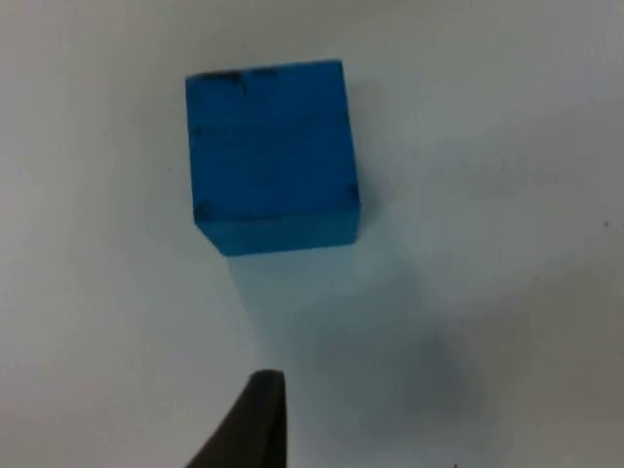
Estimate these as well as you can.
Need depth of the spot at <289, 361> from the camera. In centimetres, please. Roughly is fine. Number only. 21
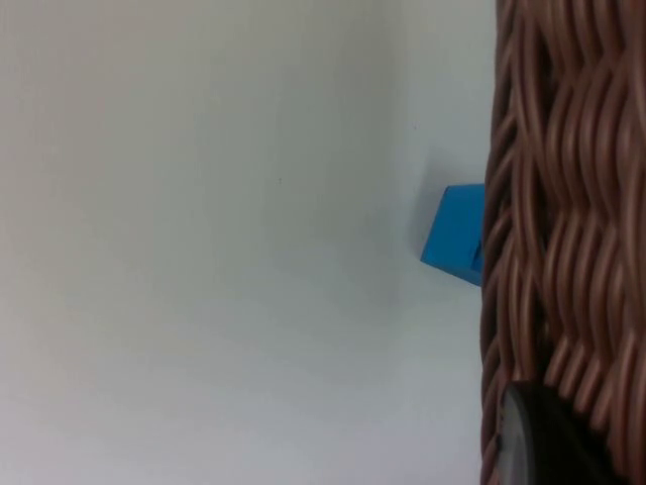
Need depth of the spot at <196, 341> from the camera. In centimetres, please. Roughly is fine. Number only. 33
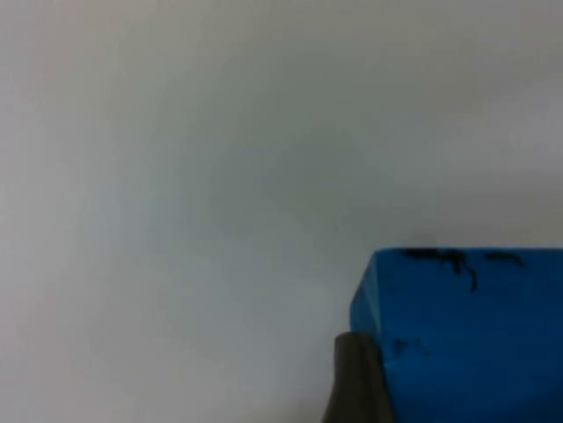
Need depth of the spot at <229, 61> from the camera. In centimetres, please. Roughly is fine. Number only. 19
